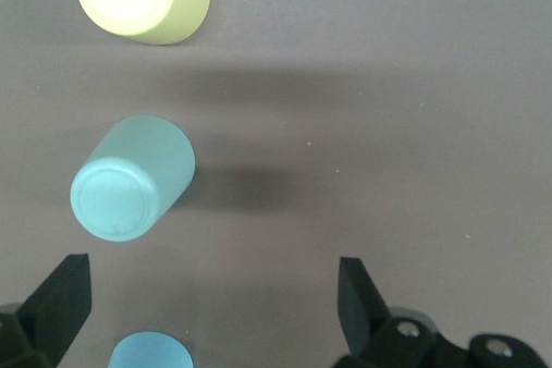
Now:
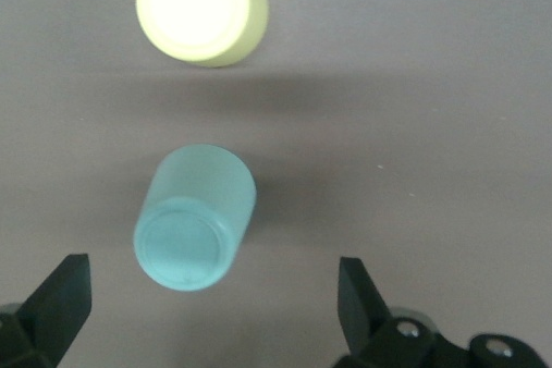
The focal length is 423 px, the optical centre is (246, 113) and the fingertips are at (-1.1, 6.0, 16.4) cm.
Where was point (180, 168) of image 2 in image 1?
[122, 135]
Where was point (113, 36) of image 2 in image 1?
[68, 11]
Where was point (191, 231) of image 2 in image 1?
[121, 188]
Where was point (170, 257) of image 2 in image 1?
[100, 209]
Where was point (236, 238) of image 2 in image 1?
[167, 200]
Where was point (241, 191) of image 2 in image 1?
[179, 160]
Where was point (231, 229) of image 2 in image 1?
[158, 189]
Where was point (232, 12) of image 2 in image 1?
out of view
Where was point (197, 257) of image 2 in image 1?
[125, 211]
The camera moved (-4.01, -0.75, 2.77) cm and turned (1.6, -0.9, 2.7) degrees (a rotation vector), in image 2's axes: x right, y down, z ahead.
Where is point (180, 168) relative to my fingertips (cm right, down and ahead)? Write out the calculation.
Match in image 1: (122, 135)
Lens distortion: small
With the camera's turn undone = (122, 135) rotated by (-1.6, 0.9, -2.7) degrees = (130, 152)
Parallax in x = 130 - 180 = -50 px
Pixels from centre = 130 - 246 = -116 px
Depth = (focal length * move right - pixels from centre * move ahead) / parallax = (423 * (-4.01) - (-116) * 2.77) / (-50) = (-1696.23 - (-321.32)) / (-50) = -1374.91 / (-50) = 27.5 cm
Right of the camera = (x - centre x) * depth / focal length = (180 - 246) * 27.5 / 423 = -4.3 cm
Down from the camera = (y - centre y) * depth / focal length = (168 - 113) * 27.5 / 423 = 3.6 cm
Offset = (right, down, depth) - fingertips = (-4.3, 3.6, 27.5) - (-1.1, 6.0, 16.4) = (-3.2, -2.4, 11.1) cm
Would closing now pinch that exact spot? no
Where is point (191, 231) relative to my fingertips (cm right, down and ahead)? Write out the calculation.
Match in image 1: (121, 188)
Lens distortion: small
With the camera's turn undone = (121, 188) rotated by (-1.6, 0.9, -2.7) degrees = (131, 206)
Parallax in x = 131 - 191 = -60 px
Pixels from centre = 131 - 246 = -115 px
Depth = (focal length * move right - pixels from centre * move ahead) / parallax = (423 * (-4.01) - (-115) * 2.77) / (-60) = (-1696.23 - (-318.55)) / (-60) = -1377.68 / (-60) = 23.0 cm
Right of the camera = (x - centre x) * depth / focal length = (191 - 246) * 23.0 / 423 = -3.0 cm
Down from the camera = (y - centre y) * depth / focal length = (231 - 113) * 23.0 / 423 = 6.4 cm
Offset = (right, down, depth) - fingertips = (-3.0, 6.4, 23.0) - (-1.1, 6.0, 16.4) = (-1.9, 0.4, 6.6) cm
Would closing now pinch that exact spot? no
